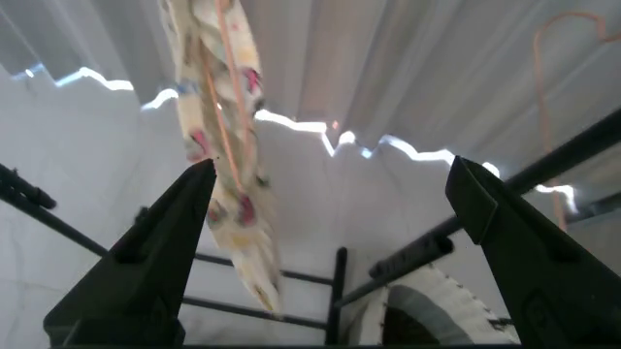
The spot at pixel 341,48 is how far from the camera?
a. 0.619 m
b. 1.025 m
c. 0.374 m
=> b
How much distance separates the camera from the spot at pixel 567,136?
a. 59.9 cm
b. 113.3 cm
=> b
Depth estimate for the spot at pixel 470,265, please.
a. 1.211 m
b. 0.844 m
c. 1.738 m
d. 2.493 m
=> a
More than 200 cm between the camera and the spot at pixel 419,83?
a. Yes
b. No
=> b
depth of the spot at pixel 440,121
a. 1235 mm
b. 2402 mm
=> a
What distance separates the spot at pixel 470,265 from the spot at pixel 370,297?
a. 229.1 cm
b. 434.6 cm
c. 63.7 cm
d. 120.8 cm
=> c
